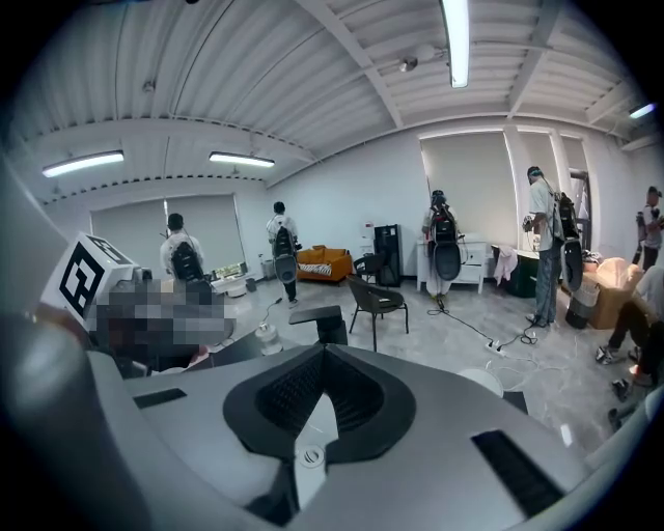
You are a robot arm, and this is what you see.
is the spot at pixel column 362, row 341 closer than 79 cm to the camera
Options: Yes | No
No
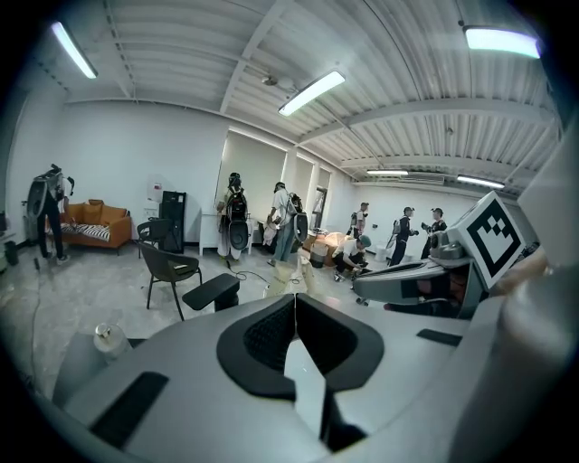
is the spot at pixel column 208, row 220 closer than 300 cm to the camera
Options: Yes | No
Yes
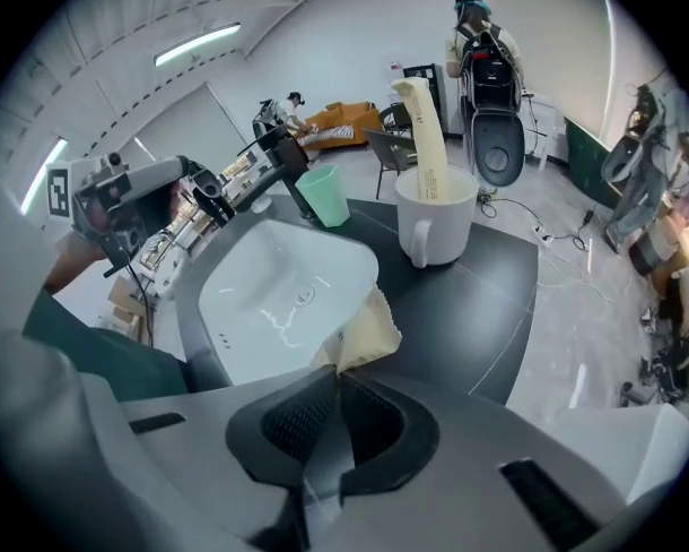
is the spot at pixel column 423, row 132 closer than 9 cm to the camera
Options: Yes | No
No
